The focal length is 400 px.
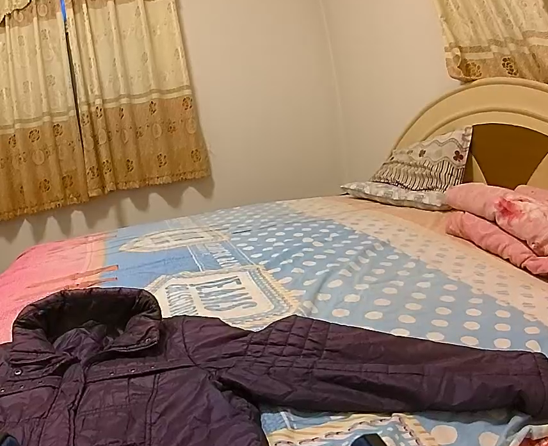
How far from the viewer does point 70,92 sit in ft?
6.490

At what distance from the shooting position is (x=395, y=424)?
0.348 m

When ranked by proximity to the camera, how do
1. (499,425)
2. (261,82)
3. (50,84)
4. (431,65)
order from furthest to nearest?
(261,82) → (50,84) → (431,65) → (499,425)

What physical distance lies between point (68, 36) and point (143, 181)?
103.8 centimetres

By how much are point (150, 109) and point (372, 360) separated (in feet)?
6.816

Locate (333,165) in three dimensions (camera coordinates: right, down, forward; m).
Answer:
(0.405, -0.394, 2.588)

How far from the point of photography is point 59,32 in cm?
189.8

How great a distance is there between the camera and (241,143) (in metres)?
2.389

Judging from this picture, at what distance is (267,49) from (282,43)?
108 mm

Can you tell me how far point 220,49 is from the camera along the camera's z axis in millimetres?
2264

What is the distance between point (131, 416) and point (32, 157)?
6.847 feet

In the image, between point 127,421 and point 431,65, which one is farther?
point 431,65

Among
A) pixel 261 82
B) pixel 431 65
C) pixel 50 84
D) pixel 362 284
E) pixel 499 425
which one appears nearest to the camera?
pixel 499 425

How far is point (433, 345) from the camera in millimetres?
446

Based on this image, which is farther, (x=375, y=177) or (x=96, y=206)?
(x=96, y=206)

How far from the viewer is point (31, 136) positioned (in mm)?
1925

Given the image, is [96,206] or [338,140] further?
[338,140]

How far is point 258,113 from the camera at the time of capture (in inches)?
94.14

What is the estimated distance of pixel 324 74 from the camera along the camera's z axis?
2.483 meters

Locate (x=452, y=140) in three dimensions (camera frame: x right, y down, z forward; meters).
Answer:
(0.761, -0.379, 1.514)

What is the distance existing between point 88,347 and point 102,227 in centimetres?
185.1

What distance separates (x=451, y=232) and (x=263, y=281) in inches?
24.75

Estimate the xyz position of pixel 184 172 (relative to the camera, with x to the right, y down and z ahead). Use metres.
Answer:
(-0.515, -0.309, 2.263)
